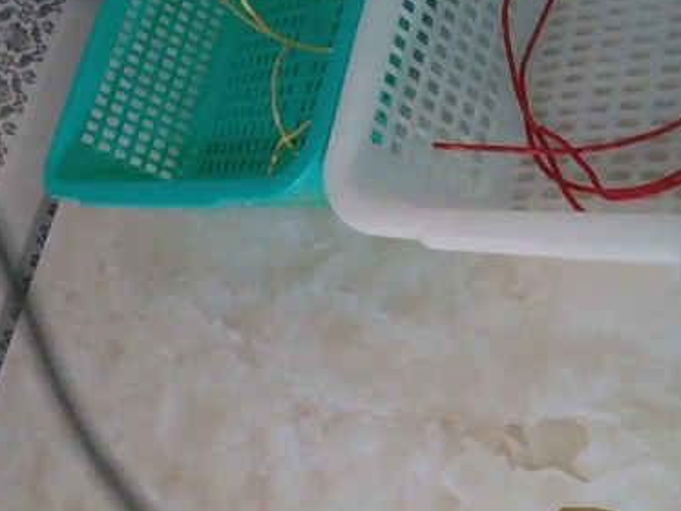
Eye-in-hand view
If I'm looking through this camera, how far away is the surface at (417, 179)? About 14.4 inches from the camera.
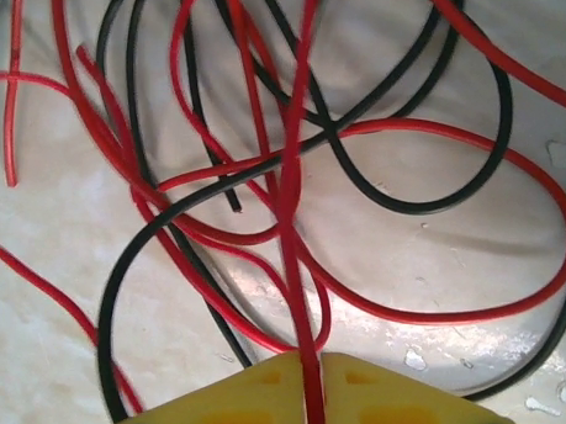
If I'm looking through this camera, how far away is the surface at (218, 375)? About 7.3 inches from the camera.
